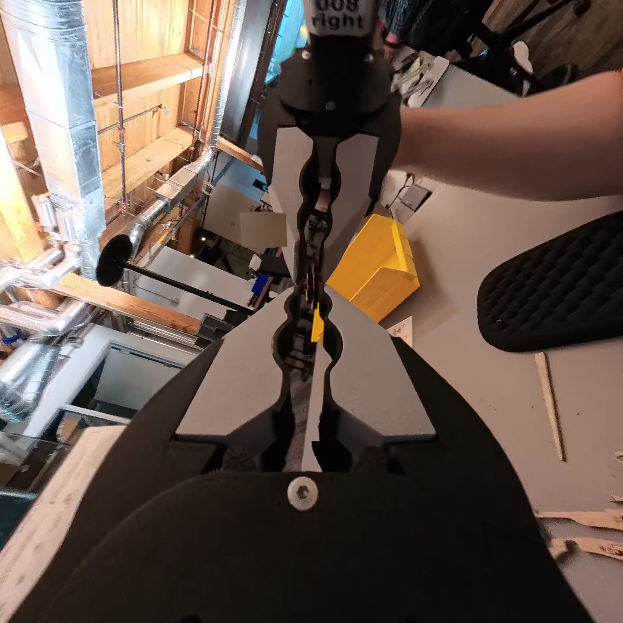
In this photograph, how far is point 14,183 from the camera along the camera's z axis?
6.680 feet

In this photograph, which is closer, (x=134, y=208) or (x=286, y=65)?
(x=286, y=65)

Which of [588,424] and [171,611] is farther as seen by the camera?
[588,424]

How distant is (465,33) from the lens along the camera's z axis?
1383 millimetres

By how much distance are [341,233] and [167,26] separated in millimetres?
6014

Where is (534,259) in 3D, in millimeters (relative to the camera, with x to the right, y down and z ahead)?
(266, -62, 311)

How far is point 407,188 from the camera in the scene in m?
0.798

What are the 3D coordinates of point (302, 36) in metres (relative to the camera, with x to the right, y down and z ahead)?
(-0.165, -5.070, 4.824)

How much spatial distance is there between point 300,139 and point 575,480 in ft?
1.140

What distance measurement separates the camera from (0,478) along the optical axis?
3.508 metres

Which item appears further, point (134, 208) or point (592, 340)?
point (134, 208)

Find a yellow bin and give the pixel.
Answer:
[377,266]

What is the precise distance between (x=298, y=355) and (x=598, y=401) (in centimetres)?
328.8

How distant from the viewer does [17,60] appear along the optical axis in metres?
1.642

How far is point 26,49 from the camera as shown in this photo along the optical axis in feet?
5.238

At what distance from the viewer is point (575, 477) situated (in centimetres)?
22.4

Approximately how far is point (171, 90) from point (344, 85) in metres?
6.375

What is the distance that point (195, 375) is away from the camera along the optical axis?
0.081m
